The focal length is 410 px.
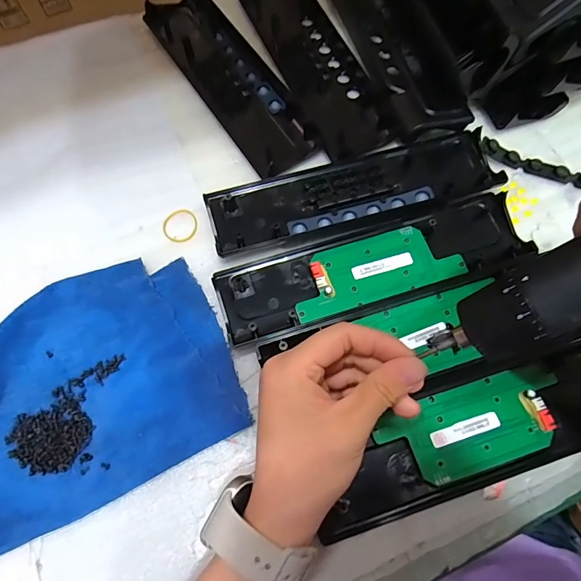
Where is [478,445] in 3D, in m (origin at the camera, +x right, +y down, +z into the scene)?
(0.126, 0.105, 0.270)

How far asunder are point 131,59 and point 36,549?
1.415ft

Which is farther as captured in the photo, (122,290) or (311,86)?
(311,86)

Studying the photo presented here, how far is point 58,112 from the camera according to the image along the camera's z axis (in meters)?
0.40

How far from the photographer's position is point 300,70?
0.41 meters

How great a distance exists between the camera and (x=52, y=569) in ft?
0.85

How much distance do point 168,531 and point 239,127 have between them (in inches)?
13.12

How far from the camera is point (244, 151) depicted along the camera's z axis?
0.38m

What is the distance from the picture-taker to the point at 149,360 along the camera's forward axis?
0.30 metres

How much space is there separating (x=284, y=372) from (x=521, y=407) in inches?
7.19

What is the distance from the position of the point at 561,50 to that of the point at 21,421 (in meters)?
0.51

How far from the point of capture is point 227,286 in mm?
327

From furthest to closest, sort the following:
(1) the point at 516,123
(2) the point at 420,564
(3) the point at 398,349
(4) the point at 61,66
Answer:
(4) the point at 61,66
(1) the point at 516,123
(2) the point at 420,564
(3) the point at 398,349

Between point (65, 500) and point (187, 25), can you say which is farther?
point (187, 25)

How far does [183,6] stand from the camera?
0.45 metres

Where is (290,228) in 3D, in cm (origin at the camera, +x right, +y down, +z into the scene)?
(0.0, -5.1, 34.0)

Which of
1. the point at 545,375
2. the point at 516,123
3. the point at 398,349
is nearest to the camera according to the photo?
the point at 398,349

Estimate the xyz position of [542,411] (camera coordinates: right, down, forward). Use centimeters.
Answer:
(17.2, 8.2, 27.3)

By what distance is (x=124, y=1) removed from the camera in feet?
2.81

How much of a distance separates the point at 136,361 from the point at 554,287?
0.875 feet

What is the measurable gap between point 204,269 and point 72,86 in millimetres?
244

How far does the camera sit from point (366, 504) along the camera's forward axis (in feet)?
0.87

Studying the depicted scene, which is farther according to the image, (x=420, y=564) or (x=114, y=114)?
(x=114, y=114)
